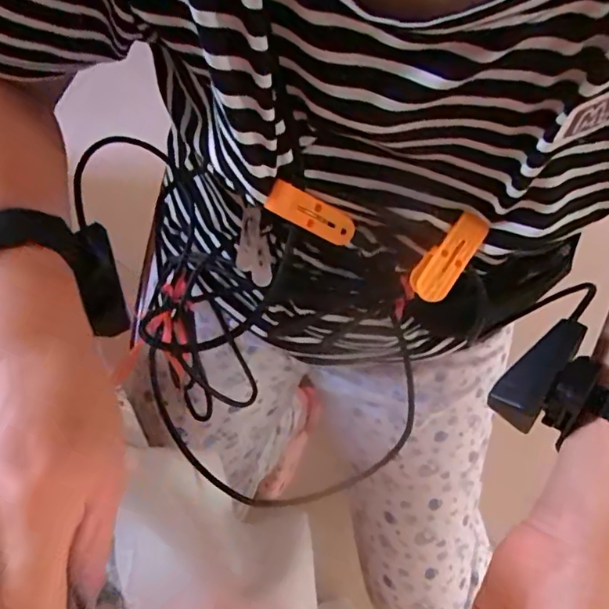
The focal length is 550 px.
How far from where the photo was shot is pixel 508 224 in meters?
0.312

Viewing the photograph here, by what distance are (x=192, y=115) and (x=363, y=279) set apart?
167mm

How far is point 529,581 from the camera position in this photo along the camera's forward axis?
0.909 ft

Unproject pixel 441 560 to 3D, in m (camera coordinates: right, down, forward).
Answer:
(0.138, 0.258, 0.556)

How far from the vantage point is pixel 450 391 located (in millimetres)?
548

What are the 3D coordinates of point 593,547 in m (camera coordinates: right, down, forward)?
(0.142, 0.120, 0.272)

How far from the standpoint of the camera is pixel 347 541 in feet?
2.494

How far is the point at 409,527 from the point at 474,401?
143 mm

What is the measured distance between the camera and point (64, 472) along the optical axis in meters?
0.207

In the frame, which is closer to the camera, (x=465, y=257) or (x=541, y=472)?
(x=465, y=257)

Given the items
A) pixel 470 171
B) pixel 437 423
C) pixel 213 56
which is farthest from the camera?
pixel 437 423

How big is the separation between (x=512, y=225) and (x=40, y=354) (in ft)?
0.829

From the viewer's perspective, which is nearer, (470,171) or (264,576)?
(470,171)

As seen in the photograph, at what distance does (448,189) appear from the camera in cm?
31.3

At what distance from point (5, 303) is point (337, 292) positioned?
0.233 meters

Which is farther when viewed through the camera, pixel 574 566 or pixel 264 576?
pixel 264 576

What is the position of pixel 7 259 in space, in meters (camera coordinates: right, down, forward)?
(-0.144, -0.022, 0.267)

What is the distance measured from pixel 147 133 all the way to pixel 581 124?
0.490 m

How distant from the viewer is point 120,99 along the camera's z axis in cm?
58.7

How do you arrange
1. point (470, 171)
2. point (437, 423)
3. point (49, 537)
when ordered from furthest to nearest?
point (437, 423), point (470, 171), point (49, 537)

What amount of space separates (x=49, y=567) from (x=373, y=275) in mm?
284

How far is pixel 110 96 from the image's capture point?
1.899 feet

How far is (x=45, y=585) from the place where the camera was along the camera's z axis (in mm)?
189
